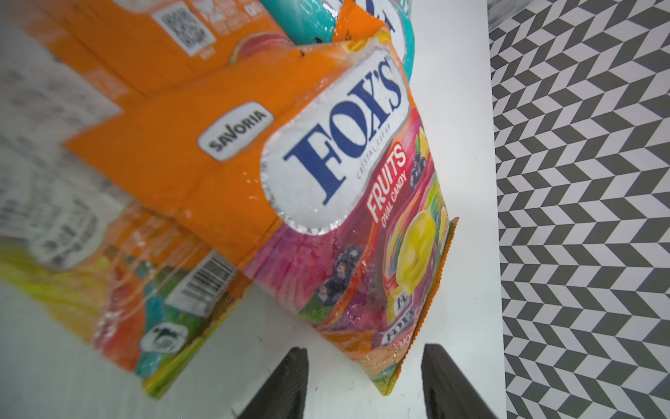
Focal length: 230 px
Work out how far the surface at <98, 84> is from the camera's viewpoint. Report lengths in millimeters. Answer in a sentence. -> I'd say 54 mm.
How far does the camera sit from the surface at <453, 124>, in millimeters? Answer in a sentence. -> It's about 265 mm away.
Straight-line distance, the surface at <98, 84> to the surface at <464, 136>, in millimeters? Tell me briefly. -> Around 307 mm, point to point.
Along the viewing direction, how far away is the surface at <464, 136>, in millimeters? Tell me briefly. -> About 281 mm.
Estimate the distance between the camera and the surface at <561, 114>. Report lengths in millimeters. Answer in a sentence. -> I'd say 334 mm.
